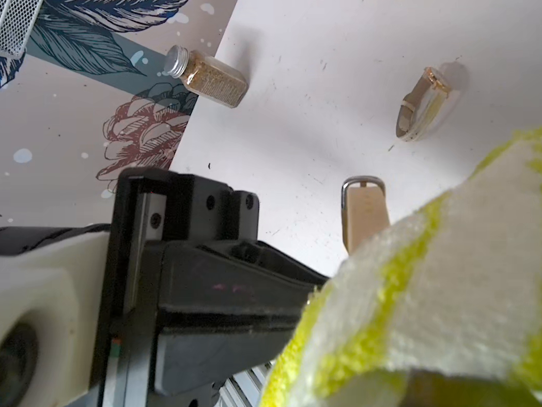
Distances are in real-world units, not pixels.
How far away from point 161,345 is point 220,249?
0.039m

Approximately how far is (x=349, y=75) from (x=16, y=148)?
554mm

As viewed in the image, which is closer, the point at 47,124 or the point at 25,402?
the point at 25,402

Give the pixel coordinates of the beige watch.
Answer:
[363, 211]

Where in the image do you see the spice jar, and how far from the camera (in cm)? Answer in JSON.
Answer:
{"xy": [210, 76], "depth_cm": 53.4}

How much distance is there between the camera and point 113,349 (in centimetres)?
14.2

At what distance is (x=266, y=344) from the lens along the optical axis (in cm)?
13.0

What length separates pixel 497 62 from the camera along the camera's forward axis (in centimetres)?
29.0

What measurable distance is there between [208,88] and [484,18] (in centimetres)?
39.1

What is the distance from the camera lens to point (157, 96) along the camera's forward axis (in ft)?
2.356

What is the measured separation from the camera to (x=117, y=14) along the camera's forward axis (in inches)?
24.59

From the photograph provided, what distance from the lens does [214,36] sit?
0.717 m

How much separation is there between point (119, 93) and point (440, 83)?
57.8 cm

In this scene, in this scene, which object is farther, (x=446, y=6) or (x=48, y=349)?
(x=446, y=6)

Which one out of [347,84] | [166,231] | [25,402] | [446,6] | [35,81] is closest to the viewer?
[25,402]

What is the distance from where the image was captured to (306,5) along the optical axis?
499 mm

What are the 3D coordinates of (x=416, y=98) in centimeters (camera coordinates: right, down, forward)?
(15.0, -10.1, 33.0)

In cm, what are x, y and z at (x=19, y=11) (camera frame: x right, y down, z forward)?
(-32.1, -23.7, 50.3)

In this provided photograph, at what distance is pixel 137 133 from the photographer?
2.398 ft
